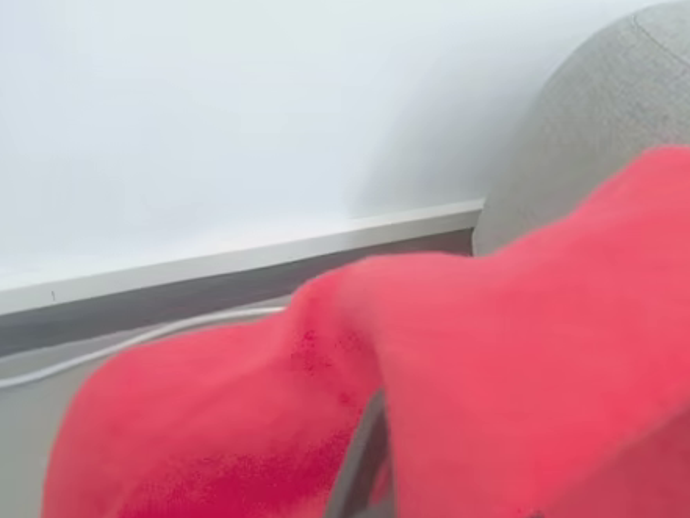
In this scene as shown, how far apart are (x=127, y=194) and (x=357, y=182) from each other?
20.0cm

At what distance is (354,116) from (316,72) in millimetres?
59

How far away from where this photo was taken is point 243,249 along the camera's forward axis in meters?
0.685

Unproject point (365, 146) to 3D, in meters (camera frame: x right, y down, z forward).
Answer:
(0.020, -0.096, 0.677)

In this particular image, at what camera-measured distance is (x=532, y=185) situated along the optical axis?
0.553m

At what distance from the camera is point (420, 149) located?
71.0 cm

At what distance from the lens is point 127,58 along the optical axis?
0.533 metres

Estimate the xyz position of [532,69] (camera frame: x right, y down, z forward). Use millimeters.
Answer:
(171, -171, 702)

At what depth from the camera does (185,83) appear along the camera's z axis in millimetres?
564

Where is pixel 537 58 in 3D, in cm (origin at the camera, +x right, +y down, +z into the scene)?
(17.4, -17.9, 69.4)

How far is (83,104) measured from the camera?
0.541m

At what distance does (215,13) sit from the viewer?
1.770 ft

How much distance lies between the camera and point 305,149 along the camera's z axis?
651 mm

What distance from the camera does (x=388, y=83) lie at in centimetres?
64.5
